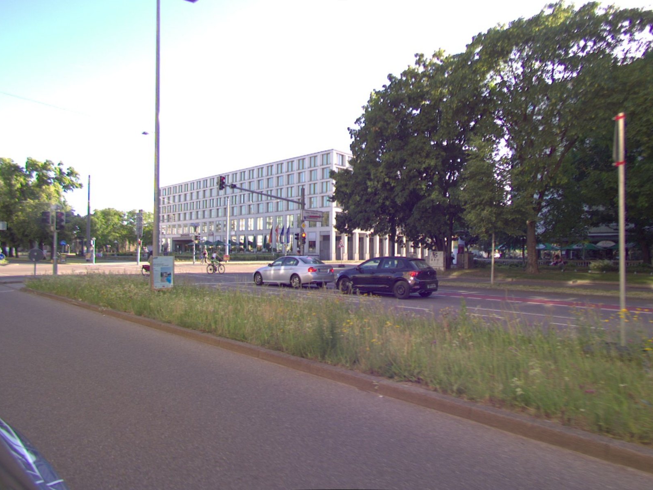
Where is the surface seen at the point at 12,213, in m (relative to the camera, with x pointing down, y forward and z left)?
(-5.26, 71.53, 52.98)

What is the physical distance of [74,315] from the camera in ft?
30.7

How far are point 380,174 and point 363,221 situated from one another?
393cm

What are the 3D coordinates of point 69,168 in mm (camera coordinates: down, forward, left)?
(-12731, 71855, 43837)

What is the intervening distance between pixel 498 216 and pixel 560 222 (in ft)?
49.3

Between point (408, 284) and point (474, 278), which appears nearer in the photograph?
point (408, 284)

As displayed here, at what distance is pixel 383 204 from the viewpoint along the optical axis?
2851cm

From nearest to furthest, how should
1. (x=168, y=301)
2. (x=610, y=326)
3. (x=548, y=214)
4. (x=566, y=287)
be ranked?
1. (x=610, y=326)
2. (x=168, y=301)
3. (x=566, y=287)
4. (x=548, y=214)

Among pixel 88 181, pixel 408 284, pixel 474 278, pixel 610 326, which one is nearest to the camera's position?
pixel 610 326

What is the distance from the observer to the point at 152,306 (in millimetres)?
8372

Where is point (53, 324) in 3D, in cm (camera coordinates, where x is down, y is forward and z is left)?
(153, 829, 536)

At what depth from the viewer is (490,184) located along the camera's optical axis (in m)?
20.1

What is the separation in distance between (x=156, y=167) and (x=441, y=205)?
18.5 metres

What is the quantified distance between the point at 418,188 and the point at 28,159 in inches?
2762

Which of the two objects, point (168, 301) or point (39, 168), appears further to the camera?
point (39, 168)

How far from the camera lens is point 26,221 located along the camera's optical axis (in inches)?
2424

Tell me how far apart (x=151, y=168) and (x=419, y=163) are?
56.1 feet

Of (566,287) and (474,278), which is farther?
(474,278)

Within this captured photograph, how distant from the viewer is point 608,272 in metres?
25.8

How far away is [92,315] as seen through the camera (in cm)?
944

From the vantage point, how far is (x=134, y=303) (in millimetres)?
9489

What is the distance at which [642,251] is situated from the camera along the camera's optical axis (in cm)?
4456

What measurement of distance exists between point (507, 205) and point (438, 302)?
9483mm
